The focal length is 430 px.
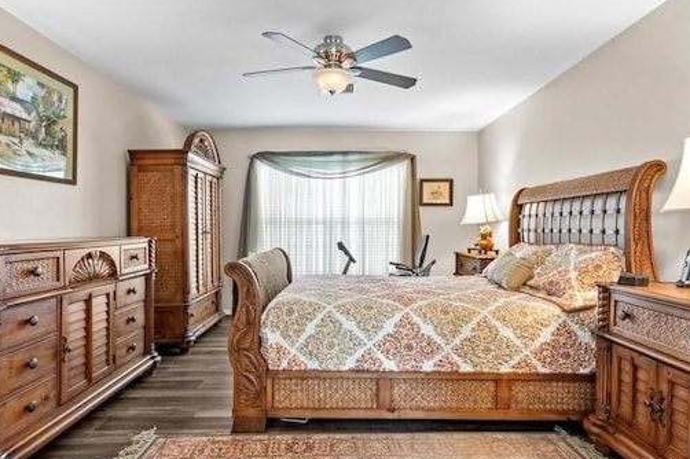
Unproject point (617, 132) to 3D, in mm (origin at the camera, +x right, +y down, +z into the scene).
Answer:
(1851, -654, 2961)

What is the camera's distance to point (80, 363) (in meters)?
2.52

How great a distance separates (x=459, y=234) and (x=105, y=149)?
14.0 ft

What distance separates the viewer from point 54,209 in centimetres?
317

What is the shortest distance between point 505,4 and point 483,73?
1180mm

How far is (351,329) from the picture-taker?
7.98ft

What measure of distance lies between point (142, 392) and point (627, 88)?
3.87 m

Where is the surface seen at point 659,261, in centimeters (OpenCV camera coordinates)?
(187, 19, 257)

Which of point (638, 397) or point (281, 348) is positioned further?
point (281, 348)

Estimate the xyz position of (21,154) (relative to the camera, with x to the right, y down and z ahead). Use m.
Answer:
(-2.07, -0.48, 2.81)

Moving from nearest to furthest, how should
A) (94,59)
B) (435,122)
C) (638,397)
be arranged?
1. (638,397)
2. (94,59)
3. (435,122)

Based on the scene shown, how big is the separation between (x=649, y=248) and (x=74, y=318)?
3.34 meters

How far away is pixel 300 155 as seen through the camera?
572 centimetres

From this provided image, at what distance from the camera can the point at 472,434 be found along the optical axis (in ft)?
7.75

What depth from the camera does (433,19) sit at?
275 cm

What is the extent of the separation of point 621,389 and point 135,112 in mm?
4547

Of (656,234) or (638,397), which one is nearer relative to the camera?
(638,397)

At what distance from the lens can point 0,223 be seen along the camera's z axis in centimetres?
264

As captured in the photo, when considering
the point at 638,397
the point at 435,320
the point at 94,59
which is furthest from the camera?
the point at 94,59

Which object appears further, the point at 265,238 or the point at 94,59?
the point at 265,238

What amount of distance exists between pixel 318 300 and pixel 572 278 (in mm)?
1540

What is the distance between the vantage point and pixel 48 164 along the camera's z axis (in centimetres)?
308

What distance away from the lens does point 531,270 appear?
298 centimetres
